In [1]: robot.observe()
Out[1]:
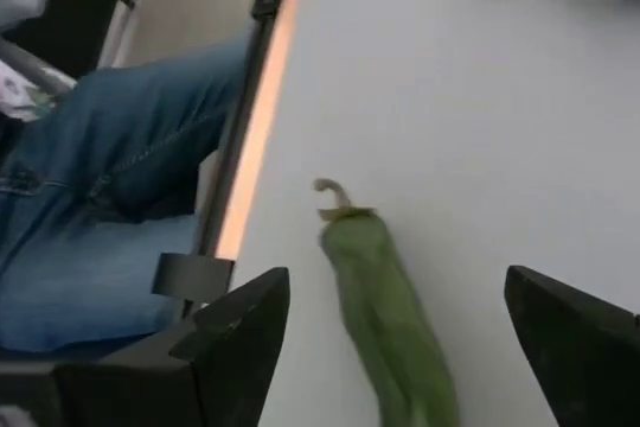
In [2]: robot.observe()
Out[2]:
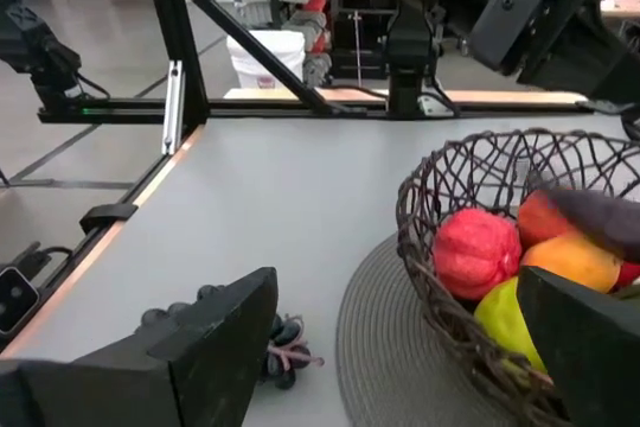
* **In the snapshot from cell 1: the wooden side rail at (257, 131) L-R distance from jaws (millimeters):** left: 73
